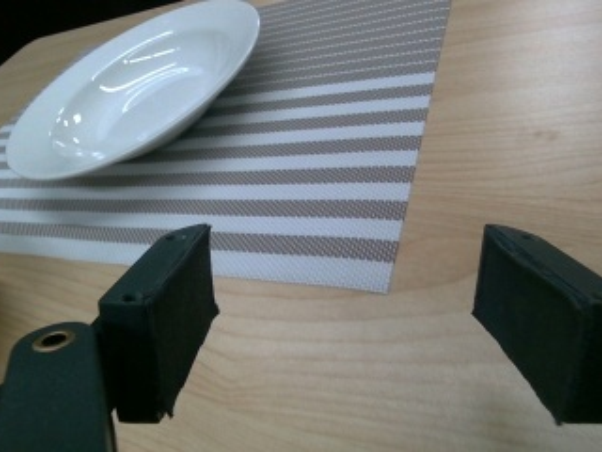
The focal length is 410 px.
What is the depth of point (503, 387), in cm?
13.1
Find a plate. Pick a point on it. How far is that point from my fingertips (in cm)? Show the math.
Where the fingertips would meet: pixel (344, 249), depth: about 11.2 cm
Plate: pixel (134, 93), depth: about 35.7 cm
Forward = object depth - fingertip depth = 35.7 - 11.2 = 24.5 cm
Right of the fingertips: about -16.4 cm
Down from the fingertips: about -12.2 cm
Straight-line distance = sqrt(forward^2 + right^2 + down^2) = sqrt(24.5^2 + (-16.4)^2 + (-12.2)^2) = 31.9 cm
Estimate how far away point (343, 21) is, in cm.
32.5
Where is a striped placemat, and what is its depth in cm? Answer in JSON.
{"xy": [288, 170], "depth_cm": 23.3}
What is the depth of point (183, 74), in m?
0.346
